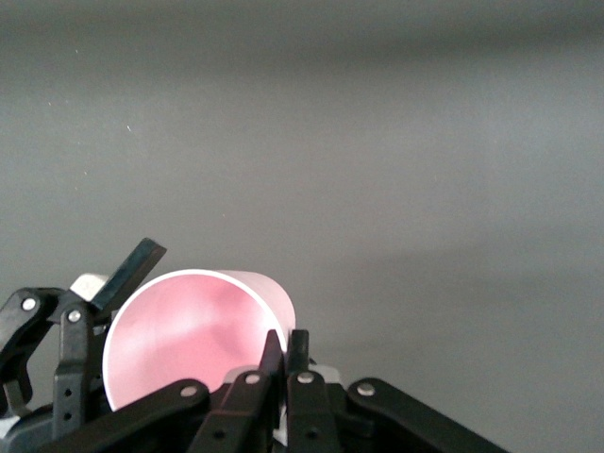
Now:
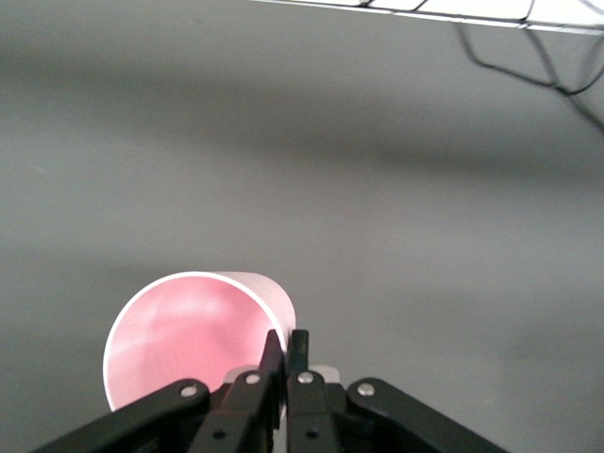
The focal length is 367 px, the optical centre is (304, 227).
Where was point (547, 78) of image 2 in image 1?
out of view
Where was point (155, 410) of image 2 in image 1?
on the gripper
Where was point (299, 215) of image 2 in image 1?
[412, 123]
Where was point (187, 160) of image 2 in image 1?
[283, 87]
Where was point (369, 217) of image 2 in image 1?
[487, 111]
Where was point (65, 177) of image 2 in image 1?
[158, 132]
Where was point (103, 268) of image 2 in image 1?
[215, 220]
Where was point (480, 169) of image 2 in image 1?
out of view
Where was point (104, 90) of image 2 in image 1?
[180, 27]
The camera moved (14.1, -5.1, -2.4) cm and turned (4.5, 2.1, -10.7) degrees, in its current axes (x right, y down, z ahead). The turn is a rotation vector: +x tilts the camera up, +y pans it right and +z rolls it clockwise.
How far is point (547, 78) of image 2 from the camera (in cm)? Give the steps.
Same point in image 1: out of view, so can't triangulate
Depth by eye ~ 47.0 cm
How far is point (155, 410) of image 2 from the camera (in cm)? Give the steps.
Same point in image 1: it moves with the camera, so can't triangulate
Depth by eye ~ 10.2 cm
